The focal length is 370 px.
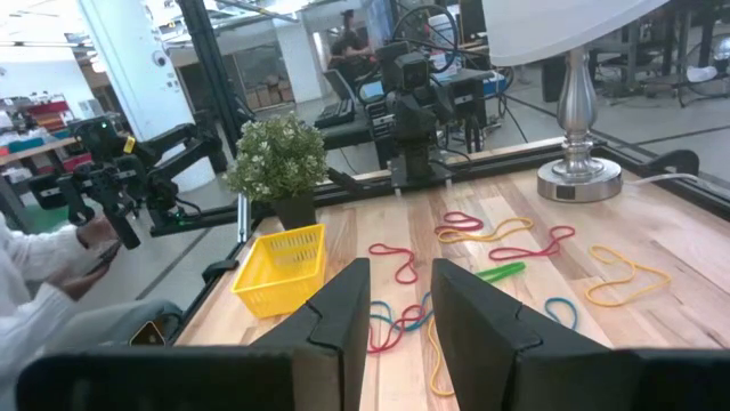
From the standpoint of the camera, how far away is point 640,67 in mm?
4089

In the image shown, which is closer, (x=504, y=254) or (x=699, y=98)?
(x=504, y=254)

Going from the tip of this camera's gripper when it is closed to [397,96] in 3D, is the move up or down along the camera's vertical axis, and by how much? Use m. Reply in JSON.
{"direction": "up", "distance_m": 0.197}

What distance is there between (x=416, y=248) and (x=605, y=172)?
32.8cm

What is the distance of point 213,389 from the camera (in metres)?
0.037

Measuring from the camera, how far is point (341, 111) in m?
1.452

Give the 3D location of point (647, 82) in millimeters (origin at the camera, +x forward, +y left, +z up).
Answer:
(3830, -2927, 1311)

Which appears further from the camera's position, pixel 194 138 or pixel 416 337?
pixel 194 138

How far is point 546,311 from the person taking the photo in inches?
15.43

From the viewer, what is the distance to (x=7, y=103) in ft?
9.527

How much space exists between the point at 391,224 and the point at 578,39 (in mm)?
383

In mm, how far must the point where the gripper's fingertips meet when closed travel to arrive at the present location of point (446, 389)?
272

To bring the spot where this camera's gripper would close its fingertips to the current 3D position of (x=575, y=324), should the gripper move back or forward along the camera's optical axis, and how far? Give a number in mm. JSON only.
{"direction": "forward", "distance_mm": 259}

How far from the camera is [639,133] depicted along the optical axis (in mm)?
3074

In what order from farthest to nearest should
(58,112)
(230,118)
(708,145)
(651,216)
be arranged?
(58,112), (708,145), (230,118), (651,216)

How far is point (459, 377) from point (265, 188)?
0.578 m

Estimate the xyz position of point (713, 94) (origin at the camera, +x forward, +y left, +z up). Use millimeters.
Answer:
(3476, -3276, 1079)

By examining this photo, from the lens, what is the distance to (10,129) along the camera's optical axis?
289.5 centimetres

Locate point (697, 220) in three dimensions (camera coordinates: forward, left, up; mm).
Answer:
(478, -431, -16)

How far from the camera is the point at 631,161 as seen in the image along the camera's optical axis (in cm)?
64.1

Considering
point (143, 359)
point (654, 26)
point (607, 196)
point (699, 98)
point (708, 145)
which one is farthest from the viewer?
point (654, 26)

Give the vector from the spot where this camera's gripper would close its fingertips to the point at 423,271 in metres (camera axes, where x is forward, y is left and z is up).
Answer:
(0.401, -0.067, -0.068)

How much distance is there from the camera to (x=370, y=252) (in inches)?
23.12

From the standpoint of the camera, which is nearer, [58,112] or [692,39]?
[58,112]

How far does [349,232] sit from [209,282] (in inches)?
9.82

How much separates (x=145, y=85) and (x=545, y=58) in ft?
12.531

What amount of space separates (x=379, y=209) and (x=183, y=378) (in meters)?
0.703
